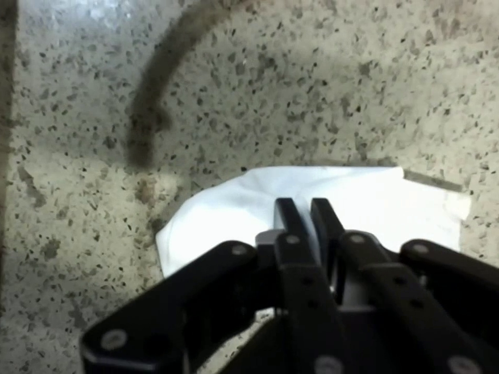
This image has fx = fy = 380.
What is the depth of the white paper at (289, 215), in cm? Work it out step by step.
True span ≈ 15.9 cm
Opposite edges: (163, 227), (470, 198)
Span in the image = sqrt((470 - 163)^2 + (227 - 198)^2) = 308 px
Depth = focal length * true span / span in the image = 380 * 15.9 / 308 = 19.6 cm
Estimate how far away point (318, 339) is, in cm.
7.5
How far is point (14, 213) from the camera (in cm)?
19.8
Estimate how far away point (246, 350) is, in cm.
8.4
